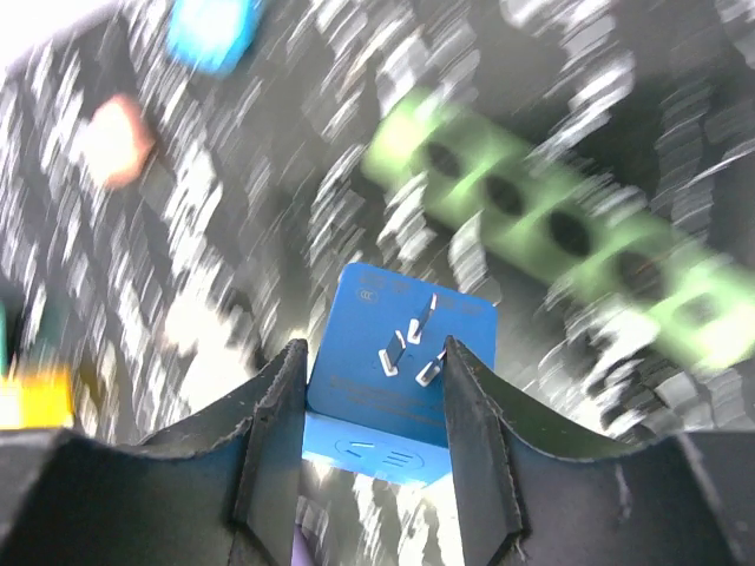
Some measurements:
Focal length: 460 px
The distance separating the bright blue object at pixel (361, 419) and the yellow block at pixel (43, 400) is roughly 52.0 cm.
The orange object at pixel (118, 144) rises 2.7 cm from the tabletop.
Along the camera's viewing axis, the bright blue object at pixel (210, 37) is 36.9 cm out.
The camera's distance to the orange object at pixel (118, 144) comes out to 41.7 cm.
